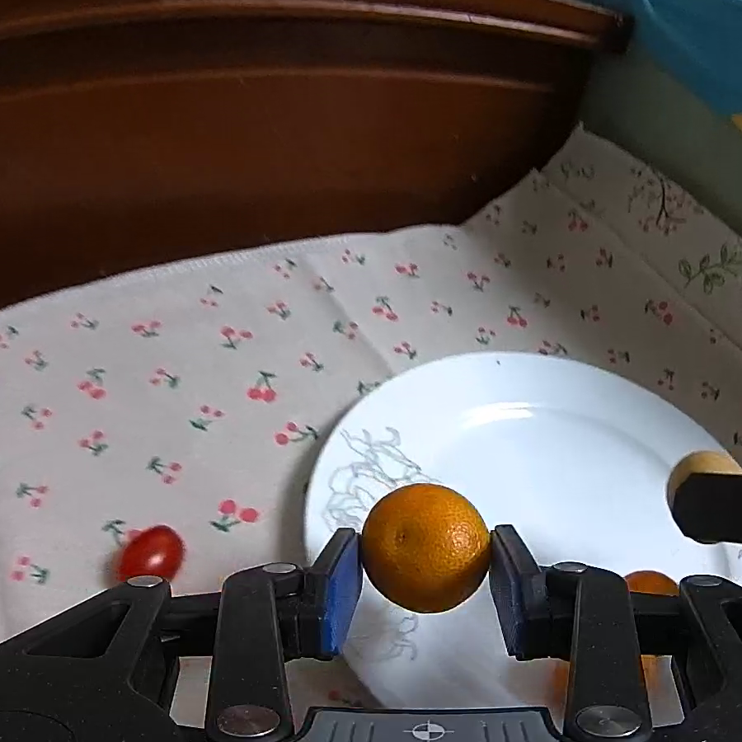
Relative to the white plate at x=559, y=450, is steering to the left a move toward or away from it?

away from

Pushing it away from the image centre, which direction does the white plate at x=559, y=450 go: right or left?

right

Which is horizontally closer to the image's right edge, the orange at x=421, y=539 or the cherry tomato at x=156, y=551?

the orange

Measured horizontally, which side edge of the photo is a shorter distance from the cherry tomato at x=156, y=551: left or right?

left

